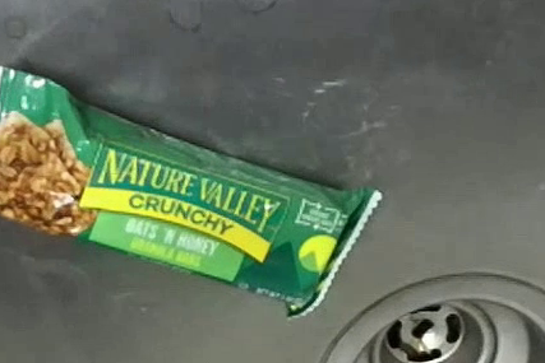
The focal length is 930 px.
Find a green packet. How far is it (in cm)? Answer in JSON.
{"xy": [82, 175], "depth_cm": 30.3}
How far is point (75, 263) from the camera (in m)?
0.34
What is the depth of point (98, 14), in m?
0.30
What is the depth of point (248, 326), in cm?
36.3
